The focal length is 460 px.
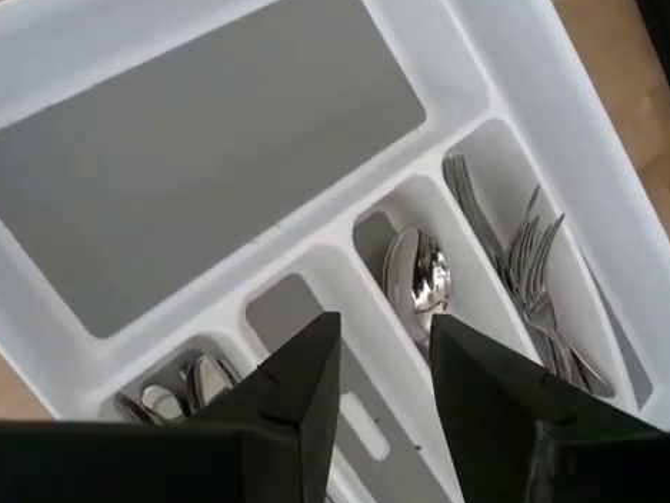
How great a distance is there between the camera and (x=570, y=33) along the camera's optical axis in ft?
1.099

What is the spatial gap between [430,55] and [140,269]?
0.186m

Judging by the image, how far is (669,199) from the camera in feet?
1.209

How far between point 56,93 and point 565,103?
26.7 cm

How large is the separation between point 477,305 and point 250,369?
0.127 meters

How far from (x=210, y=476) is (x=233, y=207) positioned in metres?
0.194

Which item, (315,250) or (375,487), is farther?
(375,487)

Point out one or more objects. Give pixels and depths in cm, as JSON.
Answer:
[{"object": "tray", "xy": [540, 80], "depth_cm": 27.7}]

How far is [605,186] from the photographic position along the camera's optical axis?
11.28 inches

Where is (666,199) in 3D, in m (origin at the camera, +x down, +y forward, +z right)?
(-0.041, 0.367, 0.263)

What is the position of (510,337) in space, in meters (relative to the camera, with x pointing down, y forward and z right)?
(0.046, 0.244, 0.093)

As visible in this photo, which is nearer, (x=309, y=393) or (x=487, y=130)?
(x=309, y=393)

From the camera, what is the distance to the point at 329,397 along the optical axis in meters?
0.084

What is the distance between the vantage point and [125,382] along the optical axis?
0.160 meters

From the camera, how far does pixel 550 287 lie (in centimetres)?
27.2

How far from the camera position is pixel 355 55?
0.255 meters

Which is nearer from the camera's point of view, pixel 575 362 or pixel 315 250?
pixel 315 250

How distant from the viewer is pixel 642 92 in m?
0.364
